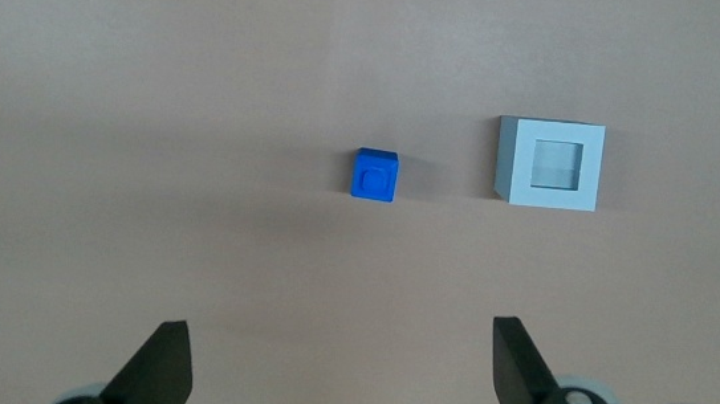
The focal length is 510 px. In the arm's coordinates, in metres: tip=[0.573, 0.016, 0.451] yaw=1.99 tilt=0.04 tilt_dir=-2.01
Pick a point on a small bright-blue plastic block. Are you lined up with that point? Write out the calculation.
Small bright-blue plastic block: pixel (377, 166)
Spot straight below the gripper: (383, 147)
Offset right in the image ~ -0.005 m
Offset up in the image ~ -0.012 m
Image right, in the arm's axes = (cos(yaw), sin(yaw)) = (cos(1.99), sin(1.99)) = (-0.407, 0.913)
Image up, in the arm's axes = (-sin(yaw), cos(yaw)) = (-0.913, -0.407)
Move = offset right * image right + offset up * image up = -0.005 * (-0.407, 0.913) + (-0.012) * (-0.913, -0.407) = (0.013, 0.000) m
Goal = tip + move = (0.573, 0.016) + (0.013, 0.000) = (0.586, 0.016) m
Distance to move = sqrt(0.013**2 + 0.000**2) = 0.013 m
Lined up (within 0.02 m)? 0.013 < 0.02, so yes
